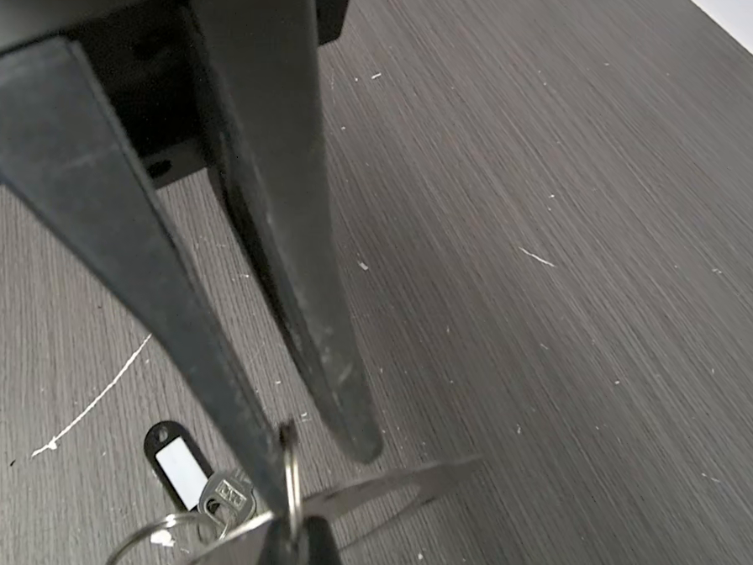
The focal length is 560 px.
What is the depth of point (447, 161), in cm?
41.6
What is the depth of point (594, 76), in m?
0.49
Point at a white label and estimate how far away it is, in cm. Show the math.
Position in the image: (175, 457)
Opposite edges: (167, 444), (199, 497)
Apparent size = sqrt((199 - 167)**2 + (497 - 444)**2) = 62 px
Physical size ~ 2.8 cm
Distance = focal length * physical size / apparent size = 560 * 2.8 / 62 = 25.3 cm
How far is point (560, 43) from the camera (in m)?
0.52
